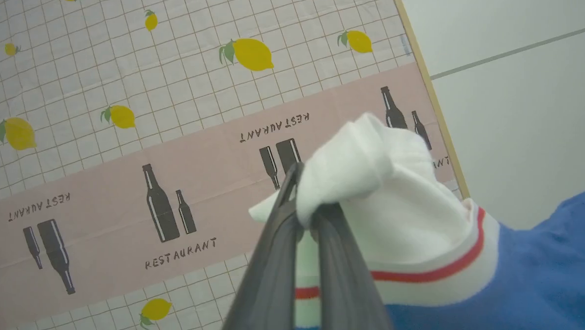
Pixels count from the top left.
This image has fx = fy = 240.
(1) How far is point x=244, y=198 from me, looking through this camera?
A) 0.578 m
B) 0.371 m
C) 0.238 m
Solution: A) 0.578 m
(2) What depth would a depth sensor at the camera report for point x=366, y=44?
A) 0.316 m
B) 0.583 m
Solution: B) 0.583 m
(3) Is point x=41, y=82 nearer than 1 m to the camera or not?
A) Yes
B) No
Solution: A) Yes
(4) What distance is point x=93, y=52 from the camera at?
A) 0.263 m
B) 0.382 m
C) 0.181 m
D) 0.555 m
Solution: D) 0.555 m
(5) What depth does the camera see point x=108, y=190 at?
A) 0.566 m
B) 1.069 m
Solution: A) 0.566 m
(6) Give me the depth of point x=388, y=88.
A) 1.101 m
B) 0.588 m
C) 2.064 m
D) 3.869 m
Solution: B) 0.588 m
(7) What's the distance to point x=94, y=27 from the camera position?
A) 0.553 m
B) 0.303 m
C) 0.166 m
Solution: A) 0.553 m
